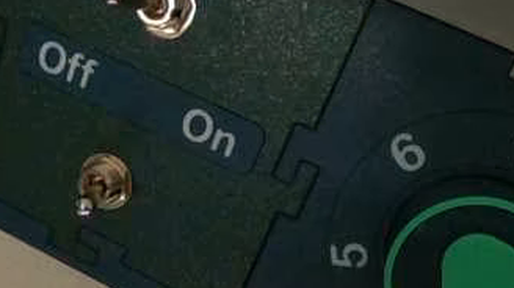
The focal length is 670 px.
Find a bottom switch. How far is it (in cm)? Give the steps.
Position in the image: (102, 182)
Edges: (104, 152), (104, 210)
Apparent size = 210 - 152 = 58 px
Actual size ≈ 1.7 cm
Depth = focal length × actual size / apparent size = 670 × 1.7 / 58 = 19.6 cm
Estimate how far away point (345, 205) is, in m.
0.181
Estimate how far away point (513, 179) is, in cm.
16.8
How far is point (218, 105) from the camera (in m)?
0.184
